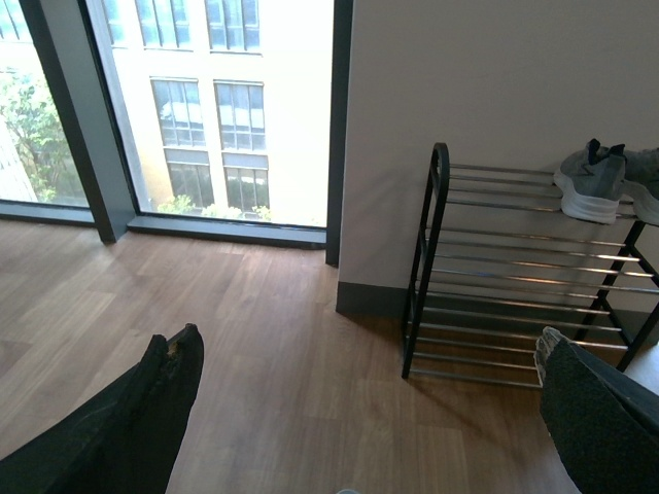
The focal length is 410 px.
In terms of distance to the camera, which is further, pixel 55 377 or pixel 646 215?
pixel 55 377

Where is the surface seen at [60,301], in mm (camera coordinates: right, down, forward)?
(-804, 146, 1218)

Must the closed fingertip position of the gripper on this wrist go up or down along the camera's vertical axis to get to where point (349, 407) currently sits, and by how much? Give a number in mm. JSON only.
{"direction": "down", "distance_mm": 312}

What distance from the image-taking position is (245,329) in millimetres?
1082

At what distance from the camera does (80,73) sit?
1.217m

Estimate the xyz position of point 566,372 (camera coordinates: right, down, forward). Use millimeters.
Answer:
(50, 25, 86)

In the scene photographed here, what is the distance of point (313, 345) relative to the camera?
3.373ft

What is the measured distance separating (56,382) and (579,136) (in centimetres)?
126.3

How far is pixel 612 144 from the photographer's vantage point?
77.7 centimetres

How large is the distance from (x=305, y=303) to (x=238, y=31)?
0.801m

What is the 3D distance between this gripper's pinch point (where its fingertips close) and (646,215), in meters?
0.718

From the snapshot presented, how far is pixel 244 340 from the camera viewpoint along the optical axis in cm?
105.3

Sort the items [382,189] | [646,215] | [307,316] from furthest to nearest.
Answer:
1. [307,316]
2. [382,189]
3. [646,215]

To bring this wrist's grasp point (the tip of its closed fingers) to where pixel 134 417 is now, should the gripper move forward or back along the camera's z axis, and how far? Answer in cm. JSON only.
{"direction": "back", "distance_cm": 3.2}

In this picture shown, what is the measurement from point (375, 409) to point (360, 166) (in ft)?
1.715

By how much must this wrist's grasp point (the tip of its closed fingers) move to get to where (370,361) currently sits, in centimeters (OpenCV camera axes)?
(8.9, 23.9, 87.5)

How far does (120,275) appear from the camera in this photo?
131.6cm

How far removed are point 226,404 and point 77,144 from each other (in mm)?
959

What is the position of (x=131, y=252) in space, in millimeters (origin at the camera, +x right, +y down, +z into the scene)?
(-687, 1, 1420)

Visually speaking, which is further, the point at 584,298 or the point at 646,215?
the point at 584,298

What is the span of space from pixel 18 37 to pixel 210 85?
2.050ft

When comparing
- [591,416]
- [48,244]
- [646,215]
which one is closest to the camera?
[591,416]

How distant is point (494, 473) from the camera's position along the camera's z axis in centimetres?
77.3

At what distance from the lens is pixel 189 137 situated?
4.586 ft

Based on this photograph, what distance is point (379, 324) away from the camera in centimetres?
107.7

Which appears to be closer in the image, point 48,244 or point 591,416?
point 591,416

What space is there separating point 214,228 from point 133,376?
1.459 m
